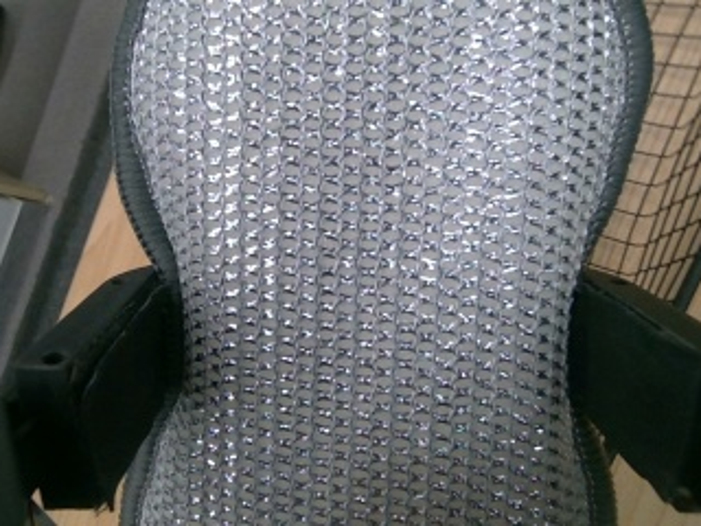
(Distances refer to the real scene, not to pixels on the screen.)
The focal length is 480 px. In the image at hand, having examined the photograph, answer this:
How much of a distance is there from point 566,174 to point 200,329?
2.58 inches

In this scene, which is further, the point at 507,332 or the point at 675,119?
the point at 675,119

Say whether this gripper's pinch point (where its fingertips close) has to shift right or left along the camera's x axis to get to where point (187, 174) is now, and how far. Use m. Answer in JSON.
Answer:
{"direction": "left", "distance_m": 0.026}

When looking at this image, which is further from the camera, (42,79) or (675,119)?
(42,79)

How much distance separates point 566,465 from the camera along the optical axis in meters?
0.085

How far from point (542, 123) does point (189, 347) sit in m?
0.069

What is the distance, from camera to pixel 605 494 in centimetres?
8.7

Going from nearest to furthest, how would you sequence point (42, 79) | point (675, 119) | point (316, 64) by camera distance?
point (316, 64), point (675, 119), point (42, 79)

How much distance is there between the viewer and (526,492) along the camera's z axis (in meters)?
0.084

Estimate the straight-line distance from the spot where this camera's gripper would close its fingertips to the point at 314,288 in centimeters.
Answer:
3.6

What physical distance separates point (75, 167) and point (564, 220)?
53.16 inches

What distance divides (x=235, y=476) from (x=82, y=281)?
324mm

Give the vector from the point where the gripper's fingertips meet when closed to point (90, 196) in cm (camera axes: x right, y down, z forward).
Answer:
(-65.9, -17.7, 103.6)

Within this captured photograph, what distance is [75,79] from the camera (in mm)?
1201

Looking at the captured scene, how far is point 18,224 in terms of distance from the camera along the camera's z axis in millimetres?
1173

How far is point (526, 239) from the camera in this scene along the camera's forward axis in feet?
0.261

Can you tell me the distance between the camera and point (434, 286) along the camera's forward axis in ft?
0.258

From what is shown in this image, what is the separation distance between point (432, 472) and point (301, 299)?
3.7 centimetres

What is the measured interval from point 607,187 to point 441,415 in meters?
0.047

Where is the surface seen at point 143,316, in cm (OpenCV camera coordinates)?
(-3.3, 0.9, 7.3)

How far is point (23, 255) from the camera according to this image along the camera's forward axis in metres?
1.203

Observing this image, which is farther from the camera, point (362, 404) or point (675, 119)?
point (675, 119)

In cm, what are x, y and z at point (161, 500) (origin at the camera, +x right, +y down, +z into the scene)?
(-3.3, 4.2, 8.1)

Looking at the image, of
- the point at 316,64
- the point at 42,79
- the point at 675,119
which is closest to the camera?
the point at 316,64

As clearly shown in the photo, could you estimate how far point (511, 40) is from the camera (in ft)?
0.249

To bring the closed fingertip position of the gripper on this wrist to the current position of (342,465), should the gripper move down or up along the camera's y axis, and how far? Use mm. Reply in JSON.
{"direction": "down", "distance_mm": 27}

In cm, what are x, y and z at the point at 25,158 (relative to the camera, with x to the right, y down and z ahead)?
(-91.5, -29.3, 125.5)
